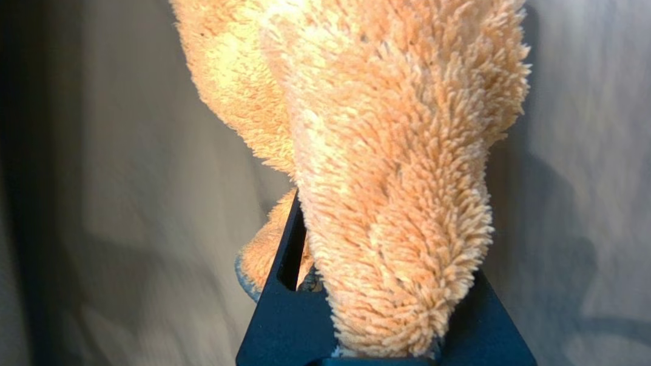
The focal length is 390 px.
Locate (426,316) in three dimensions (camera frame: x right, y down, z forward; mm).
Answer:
(17, 22, 64)

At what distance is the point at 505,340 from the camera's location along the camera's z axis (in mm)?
69

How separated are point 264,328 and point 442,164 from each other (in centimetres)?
4.4

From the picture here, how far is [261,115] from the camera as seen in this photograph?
9.4 cm

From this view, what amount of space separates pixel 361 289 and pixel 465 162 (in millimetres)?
28

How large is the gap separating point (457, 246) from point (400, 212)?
1.1 centimetres

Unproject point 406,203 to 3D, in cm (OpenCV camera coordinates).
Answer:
(1.4, 0.3, 6.5)

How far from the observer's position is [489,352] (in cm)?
6.7

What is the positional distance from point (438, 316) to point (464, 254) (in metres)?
0.011

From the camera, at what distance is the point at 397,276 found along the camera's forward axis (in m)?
0.064

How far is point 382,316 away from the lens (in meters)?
0.064

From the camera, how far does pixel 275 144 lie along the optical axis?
98mm

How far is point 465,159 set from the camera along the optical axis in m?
0.065

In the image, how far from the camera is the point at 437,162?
6.5 centimetres

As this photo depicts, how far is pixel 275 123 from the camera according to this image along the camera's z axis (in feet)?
0.311

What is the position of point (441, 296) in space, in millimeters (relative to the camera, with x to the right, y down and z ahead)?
(19, 19, 64)

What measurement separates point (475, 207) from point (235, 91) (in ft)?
0.193
